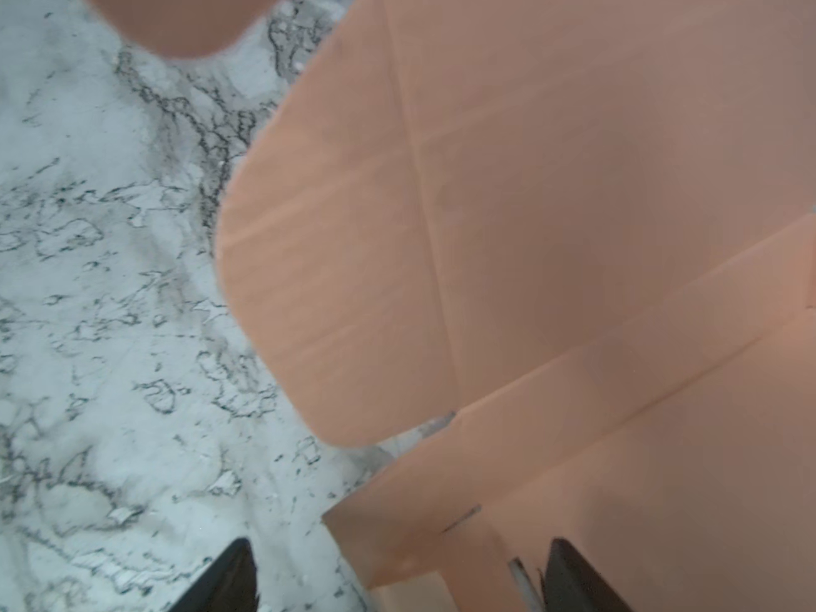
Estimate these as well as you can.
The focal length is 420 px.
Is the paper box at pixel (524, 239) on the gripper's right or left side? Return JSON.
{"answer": "right"}
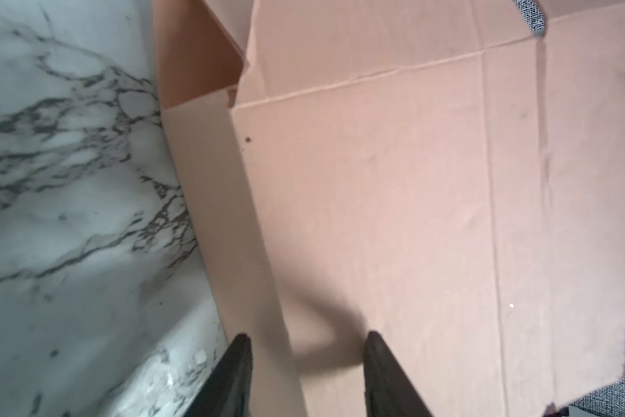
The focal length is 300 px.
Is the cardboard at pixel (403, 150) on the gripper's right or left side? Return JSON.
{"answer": "right"}
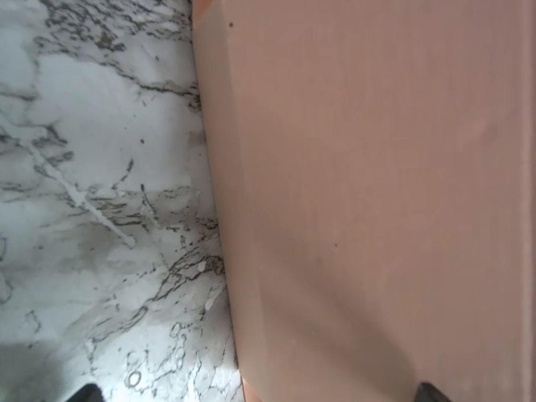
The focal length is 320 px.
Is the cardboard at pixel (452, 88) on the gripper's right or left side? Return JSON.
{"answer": "right"}
